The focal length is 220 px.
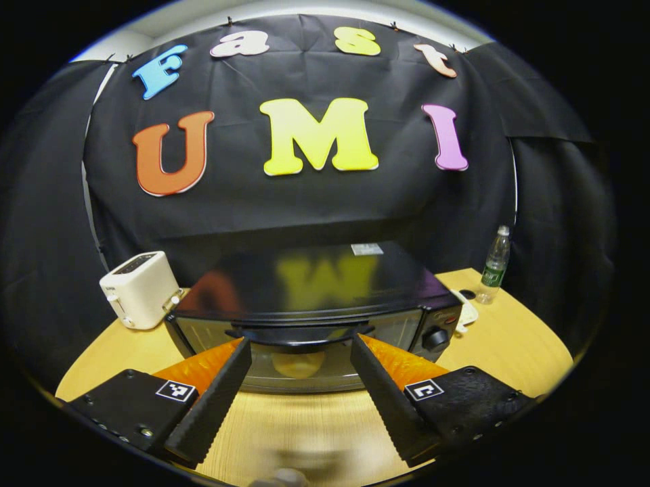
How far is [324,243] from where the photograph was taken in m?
0.62

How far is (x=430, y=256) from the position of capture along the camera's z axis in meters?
0.69

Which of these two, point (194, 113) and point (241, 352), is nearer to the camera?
point (241, 352)

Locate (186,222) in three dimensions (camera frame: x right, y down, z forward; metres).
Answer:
(-0.404, -0.072, 0.538)

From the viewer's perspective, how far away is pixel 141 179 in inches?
18.46

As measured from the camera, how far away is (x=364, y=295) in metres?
0.22

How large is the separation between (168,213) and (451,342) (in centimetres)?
81.0

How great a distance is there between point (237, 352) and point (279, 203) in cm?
50.8

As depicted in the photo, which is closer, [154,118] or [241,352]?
[241,352]

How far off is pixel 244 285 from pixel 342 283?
0.395 ft

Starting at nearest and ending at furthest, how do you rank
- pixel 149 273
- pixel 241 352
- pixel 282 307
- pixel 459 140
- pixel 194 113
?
pixel 241 352 → pixel 282 307 → pixel 149 273 → pixel 194 113 → pixel 459 140

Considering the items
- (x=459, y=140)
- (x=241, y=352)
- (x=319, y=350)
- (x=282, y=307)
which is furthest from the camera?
(x=459, y=140)

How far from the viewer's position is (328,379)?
223 mm

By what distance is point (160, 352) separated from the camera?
29.3cm

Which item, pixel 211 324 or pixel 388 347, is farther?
pixel 211 324

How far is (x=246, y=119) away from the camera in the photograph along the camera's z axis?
1.617ft

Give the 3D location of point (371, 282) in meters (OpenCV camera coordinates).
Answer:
(0.055, 0.051, 0.245)

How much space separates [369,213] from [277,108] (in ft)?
1.46

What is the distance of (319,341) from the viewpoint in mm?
164

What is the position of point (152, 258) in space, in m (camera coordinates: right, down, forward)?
(-0.426, 0.041, 0.411)

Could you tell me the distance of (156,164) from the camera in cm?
46.9

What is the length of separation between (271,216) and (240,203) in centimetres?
9.7

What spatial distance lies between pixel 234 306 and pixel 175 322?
7.2 cm
